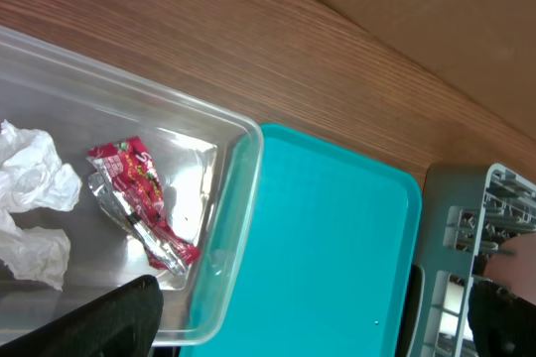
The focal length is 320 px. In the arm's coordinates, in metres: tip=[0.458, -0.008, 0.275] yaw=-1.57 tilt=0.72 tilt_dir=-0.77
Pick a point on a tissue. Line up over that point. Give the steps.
Tissue: at (39, 182)
Where the gripper would land: (174, 218)
Gap right in the picture ~ -0.107 m
Gap up in the picture ~ 0.033 m
Picture right, in the arm's axes = (cos(yaw), sin(yaw)) = (cos(-1.57), sin(-1.57)) = (0.001, -1.000)
Picture up, in the arm's axes = (-sin(yaw), cos(yaw)) = (1.000, 0.001)
Move = gap right * picture right + gap up * picture up = -0.107 * (0.001, -1.000) + 0.033 * (1.000, 0.001) = (0.033, 0.107) m
New position = tip + move = (0.458, -0.008) + (0.033, 0.107) = (0.491, 0.099) m
Distance to move = sqrt(0.033**2 + 0.107**2) = 0.112 m
Lined up before moving (within 0.02 m)? 0.112 >= 0.02, so no
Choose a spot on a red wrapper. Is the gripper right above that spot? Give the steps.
Red wrapper: at (120, 159)
Where the gripper would land: (174, 218)
Gap right in the picture ~ -0.050 m
Gap up in the picture ~ 0.056 m
Picture right, in the arm's axes = (cos(yaw), sin(yaw)) = (cos(-1.57), sin(-1.57)) = (0.001, -1.000)
Picture up, in the arm's axes = (-sin(yaw), cos(yaw)) = (1.000, 0.001)
Move = gap right * picture right + gap up * picture up = -0.050 * (0.001, -1.000) + 0.056 * (1.000, 0.001) = (0.056, 0.050) m
New position = tip + move = (0.458, -0.008) + (0.056, 0.050) = (0.514, 0.042) m
Distance to move = sqrt(0.056**2 + 0.050**2) = 0.075 m
Lined up (within 0.02 m)? 0.075 >= 0.02, so no
